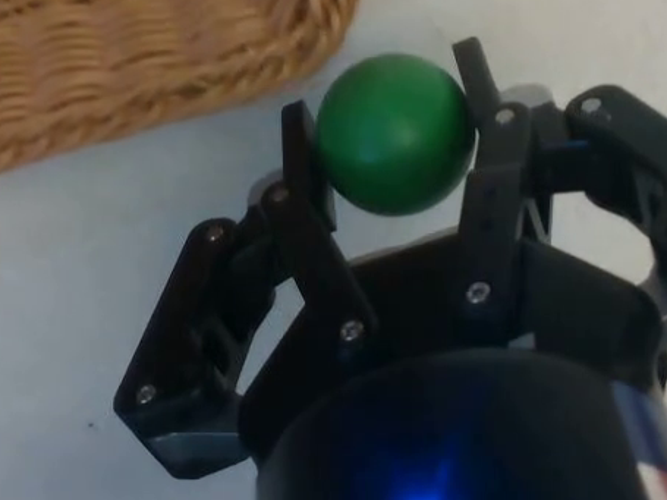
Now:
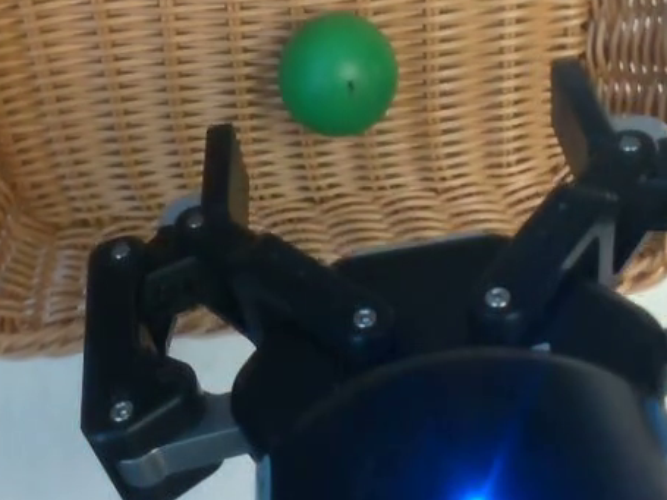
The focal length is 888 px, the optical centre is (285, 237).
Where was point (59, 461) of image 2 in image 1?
out of view
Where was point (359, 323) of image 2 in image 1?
moved
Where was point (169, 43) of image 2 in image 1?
out of view
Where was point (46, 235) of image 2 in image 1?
out of view
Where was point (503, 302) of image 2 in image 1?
moved
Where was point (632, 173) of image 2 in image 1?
moved
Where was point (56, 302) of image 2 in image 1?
out of view
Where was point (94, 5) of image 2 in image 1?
out of view
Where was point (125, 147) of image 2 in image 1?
out of view
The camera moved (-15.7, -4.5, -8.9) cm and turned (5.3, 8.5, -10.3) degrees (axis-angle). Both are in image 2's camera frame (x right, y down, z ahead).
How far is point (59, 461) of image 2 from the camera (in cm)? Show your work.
Match in image 1: out of view, so can't triangulate
Depth ≈ 45.2 cm
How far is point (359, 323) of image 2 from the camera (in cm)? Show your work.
Match in image 1: it moved, so can't triangulate
Depth ≈ 13.5 cm
